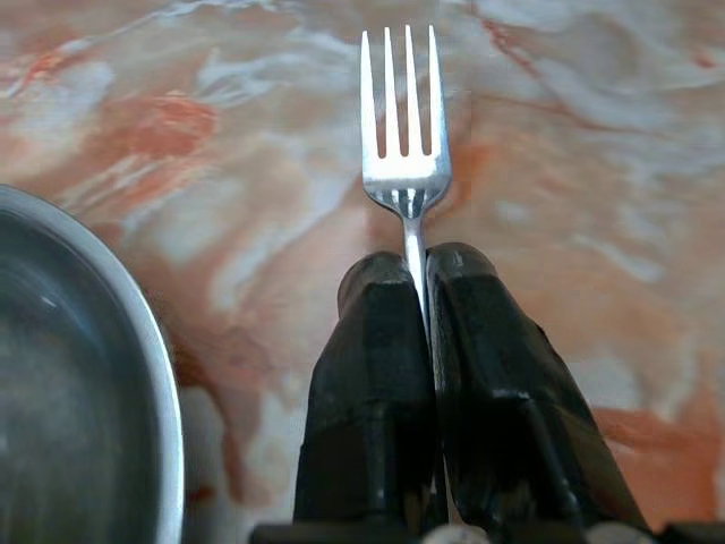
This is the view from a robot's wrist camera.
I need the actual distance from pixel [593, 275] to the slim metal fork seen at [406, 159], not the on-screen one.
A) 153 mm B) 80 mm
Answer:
B
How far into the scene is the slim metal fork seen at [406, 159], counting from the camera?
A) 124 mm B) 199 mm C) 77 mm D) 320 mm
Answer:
A
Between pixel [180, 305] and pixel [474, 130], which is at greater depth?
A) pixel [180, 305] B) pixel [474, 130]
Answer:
B
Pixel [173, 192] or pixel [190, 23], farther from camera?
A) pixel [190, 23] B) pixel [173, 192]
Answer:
A
